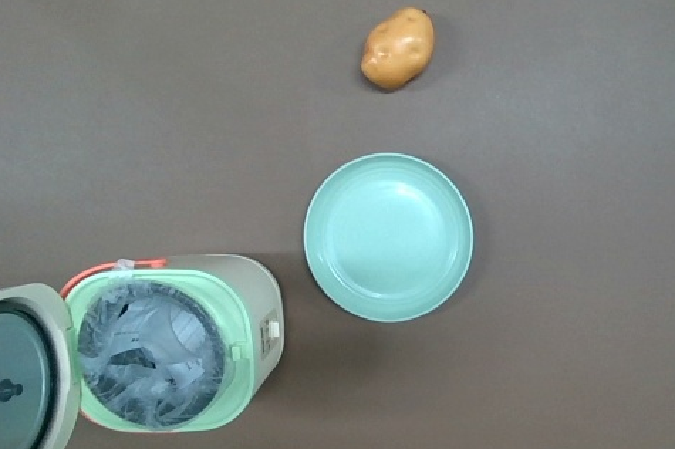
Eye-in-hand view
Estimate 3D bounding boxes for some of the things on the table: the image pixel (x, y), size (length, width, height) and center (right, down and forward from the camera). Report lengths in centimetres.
turquoise plate: [388, 237]; [19.4, 19.3, 1.7]; [6.1, 1.7, 65.5] cm

